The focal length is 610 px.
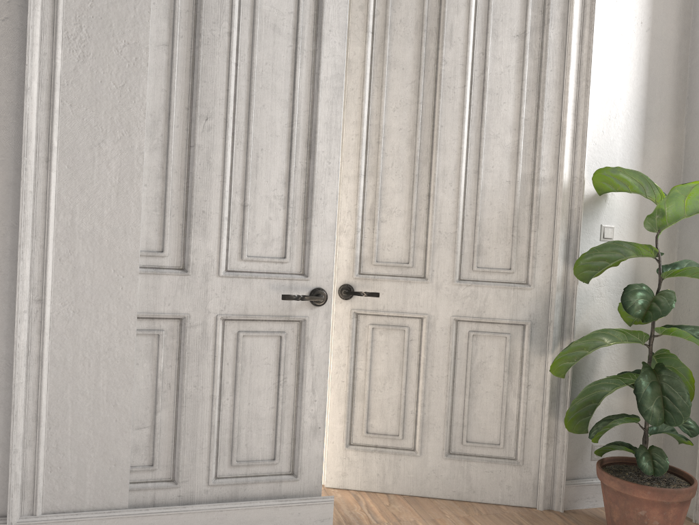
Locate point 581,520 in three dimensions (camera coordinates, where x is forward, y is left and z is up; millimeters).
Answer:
(2811, -1076, -1172)

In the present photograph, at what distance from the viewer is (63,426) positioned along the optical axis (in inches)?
90.1

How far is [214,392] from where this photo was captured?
2.46m

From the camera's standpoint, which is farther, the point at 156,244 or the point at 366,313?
the point at 366,313

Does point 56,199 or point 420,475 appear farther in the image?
point 420,475

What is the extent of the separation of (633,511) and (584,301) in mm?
950

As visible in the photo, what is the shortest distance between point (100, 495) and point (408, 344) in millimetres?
1498

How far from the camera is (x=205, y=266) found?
243 centimetres

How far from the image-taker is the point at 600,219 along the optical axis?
9.65ft

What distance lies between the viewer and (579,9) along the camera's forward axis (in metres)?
2.85

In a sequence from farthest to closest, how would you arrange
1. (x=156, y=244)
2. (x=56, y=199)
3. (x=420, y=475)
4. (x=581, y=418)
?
1. (x=420, y=475)
2. (x=581, y=418)
3. (x=156, y=244)
4. (x=56, y=199)

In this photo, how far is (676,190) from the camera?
8.01 ft

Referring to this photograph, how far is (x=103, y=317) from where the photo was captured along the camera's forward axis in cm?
231

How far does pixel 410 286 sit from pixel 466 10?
4.43ft

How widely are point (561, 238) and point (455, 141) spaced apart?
2.25 feet

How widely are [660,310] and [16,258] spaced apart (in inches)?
96.1

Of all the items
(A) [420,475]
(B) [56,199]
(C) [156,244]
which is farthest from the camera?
(A) [420,475]

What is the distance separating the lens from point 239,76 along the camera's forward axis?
96.9 inches

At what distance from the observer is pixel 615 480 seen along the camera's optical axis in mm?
2513

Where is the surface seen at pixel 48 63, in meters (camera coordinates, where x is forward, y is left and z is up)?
(2.22, 1.10, 0.75)

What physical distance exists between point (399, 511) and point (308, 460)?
0.55 metres

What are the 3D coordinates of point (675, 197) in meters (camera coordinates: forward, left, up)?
(2.48, -1.34, 0.29)

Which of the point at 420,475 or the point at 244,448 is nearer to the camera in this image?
the point at 244,448
